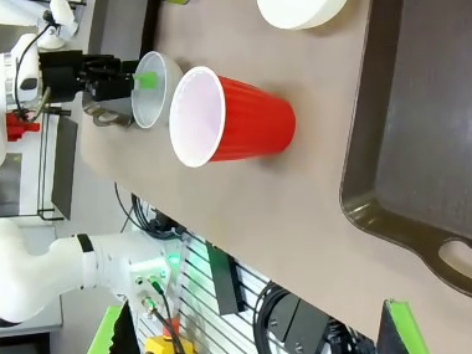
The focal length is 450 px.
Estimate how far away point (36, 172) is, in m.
3.846
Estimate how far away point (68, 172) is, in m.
3.847
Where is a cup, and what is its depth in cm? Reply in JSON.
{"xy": [224, 119], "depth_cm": 39.8}
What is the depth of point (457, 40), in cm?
32.3
